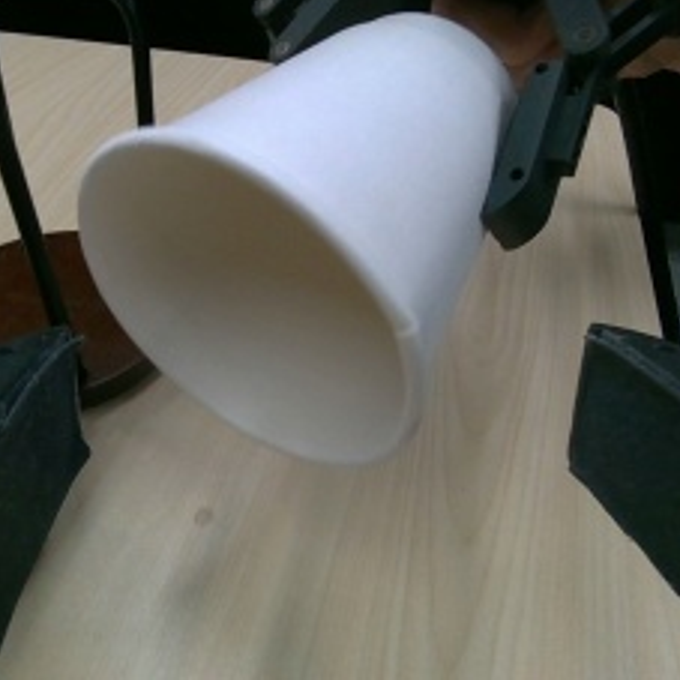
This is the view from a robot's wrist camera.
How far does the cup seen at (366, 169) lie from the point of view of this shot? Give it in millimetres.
113

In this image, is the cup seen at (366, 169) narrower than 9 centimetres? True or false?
true

